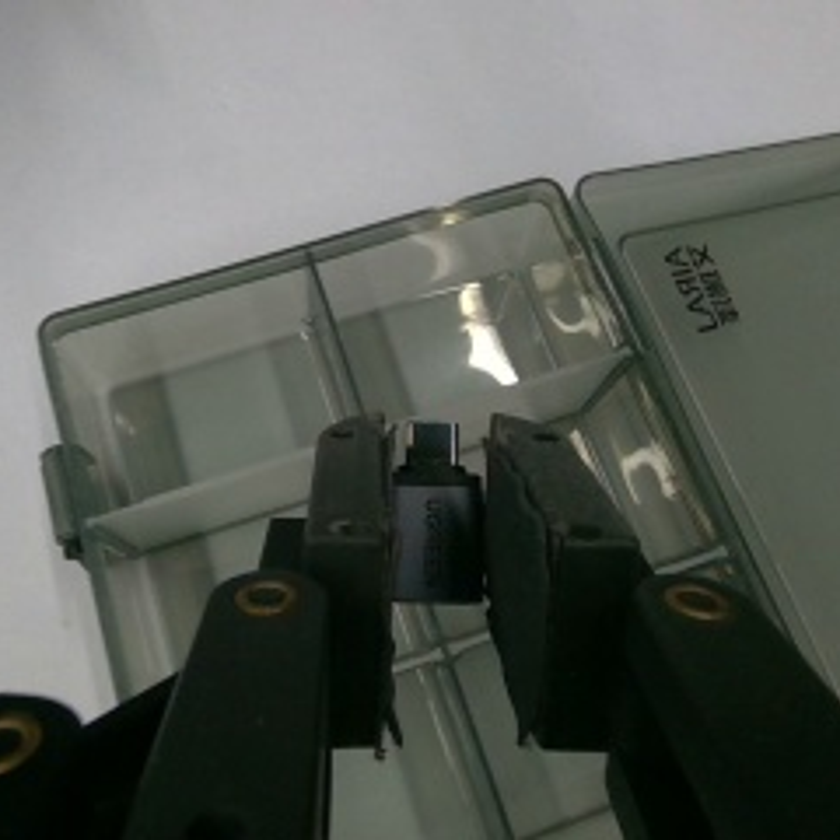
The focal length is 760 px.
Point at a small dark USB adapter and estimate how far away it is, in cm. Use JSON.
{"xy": [435, 488], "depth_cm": 9.2}
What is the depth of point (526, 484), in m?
0.083
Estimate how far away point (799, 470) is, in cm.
20.5
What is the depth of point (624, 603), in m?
0.072
